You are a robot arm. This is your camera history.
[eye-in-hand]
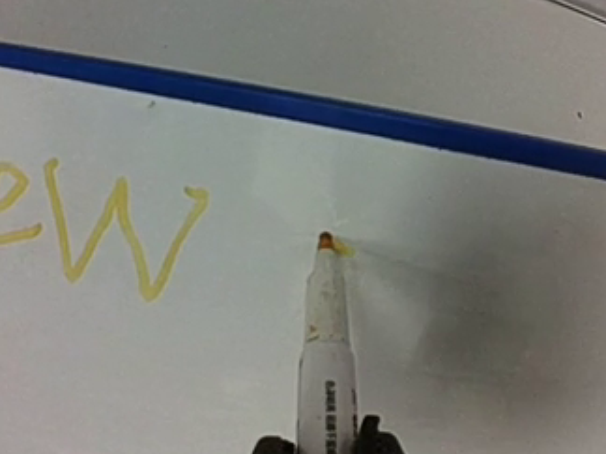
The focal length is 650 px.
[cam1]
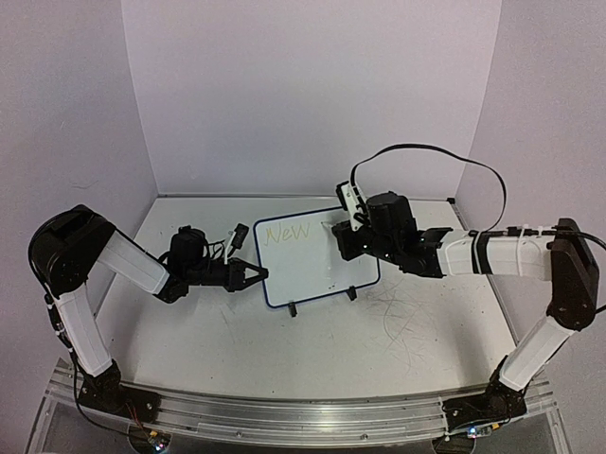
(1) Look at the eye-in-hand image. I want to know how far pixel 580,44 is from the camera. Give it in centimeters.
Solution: 41.4
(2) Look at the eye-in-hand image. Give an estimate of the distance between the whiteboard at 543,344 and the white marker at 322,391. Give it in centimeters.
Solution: 7.1
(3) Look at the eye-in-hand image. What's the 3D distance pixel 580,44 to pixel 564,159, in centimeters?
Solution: 34.0
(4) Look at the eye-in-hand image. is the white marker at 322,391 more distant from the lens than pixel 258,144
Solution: no
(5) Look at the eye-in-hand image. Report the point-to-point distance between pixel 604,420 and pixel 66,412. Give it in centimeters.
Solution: 15.5
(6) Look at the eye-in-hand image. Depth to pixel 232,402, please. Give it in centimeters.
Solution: 17.0
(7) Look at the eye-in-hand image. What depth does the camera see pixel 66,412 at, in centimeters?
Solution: 18.9
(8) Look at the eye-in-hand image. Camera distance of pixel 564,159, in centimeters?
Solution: 12.7
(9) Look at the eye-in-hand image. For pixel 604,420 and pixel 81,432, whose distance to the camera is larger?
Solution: pixel 81,432
